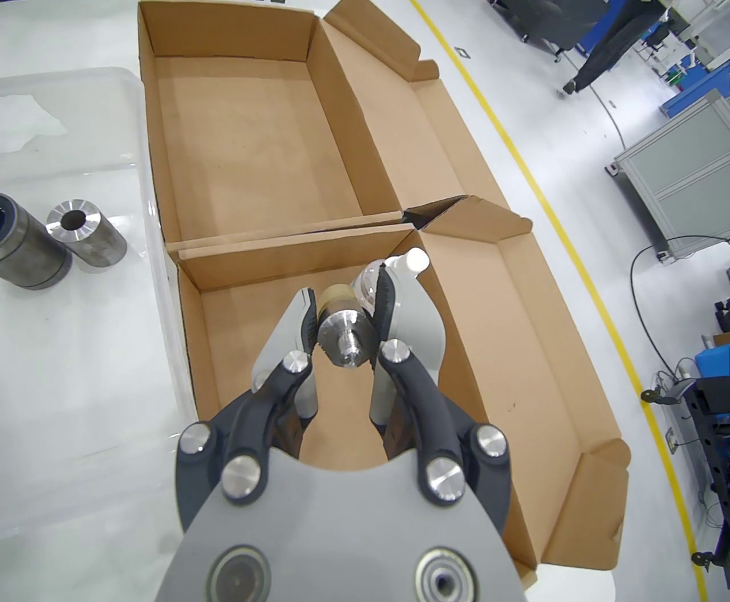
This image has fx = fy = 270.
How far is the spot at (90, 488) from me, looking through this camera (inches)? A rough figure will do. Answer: The distance from the camera to the spot at (90, 488) is 7 inches.
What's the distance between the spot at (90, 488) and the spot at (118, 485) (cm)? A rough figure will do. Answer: The segment joining the spot at (90, 488) and the spot at (118, 485) has a length of 2 centimetres.
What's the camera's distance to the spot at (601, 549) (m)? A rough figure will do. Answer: The spot at (601, 549) is at a depth of 0.20 metres.
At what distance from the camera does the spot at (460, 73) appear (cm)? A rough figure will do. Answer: The spot at (460, 73) lies at roughly 177 centimetres from the camera.
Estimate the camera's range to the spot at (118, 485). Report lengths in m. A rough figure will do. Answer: The spot at (118, 485) has a depth from the camera of 0.19 metres.
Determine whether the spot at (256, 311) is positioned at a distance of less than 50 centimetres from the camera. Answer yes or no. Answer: Yes.
